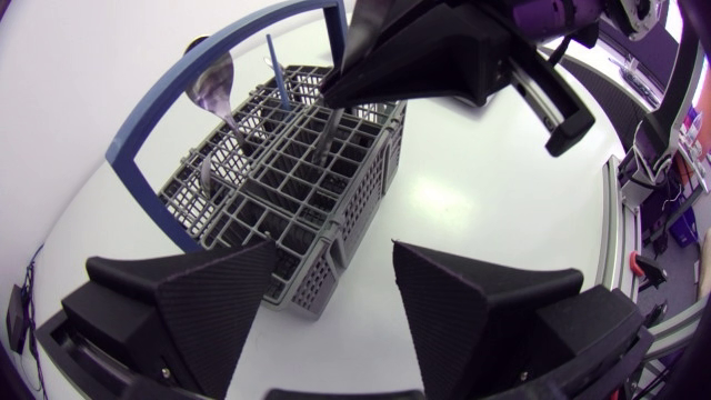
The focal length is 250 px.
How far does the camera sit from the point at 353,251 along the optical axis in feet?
0.808

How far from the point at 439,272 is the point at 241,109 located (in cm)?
22.8

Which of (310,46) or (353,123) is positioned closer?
(353,123)

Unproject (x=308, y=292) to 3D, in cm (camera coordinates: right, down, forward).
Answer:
(-2.5, 7.5, 15.6)

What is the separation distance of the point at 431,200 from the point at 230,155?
0.224 meters

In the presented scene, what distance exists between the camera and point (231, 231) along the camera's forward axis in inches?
5.94

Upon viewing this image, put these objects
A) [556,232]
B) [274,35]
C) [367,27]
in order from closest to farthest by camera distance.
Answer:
[367,27], [556,232], [274,35]

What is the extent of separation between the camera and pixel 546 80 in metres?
0.072

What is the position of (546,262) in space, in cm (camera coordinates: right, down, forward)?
(24.2, 9.8, 22.0)

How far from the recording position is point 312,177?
0.174 metres

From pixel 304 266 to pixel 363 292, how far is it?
122 mm

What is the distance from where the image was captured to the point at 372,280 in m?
0.238

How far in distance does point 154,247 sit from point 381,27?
36.7 centimetres

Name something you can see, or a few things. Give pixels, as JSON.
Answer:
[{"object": "utensil", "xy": [327, 136]}]

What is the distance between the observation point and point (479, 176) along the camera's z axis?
302 millimetres

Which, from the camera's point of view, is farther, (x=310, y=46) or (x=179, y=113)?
(x=310, y=46)

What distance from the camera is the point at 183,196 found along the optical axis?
0.170m

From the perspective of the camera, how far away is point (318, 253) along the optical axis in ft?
0.465
